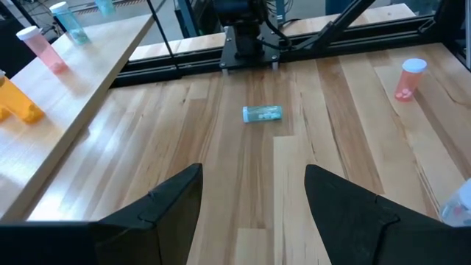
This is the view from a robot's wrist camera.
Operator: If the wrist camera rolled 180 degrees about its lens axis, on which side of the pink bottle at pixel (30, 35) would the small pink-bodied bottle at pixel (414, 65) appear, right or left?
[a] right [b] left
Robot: [b]
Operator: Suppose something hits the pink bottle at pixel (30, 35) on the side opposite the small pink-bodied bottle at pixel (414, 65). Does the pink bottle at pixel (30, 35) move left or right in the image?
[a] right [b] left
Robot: [a]
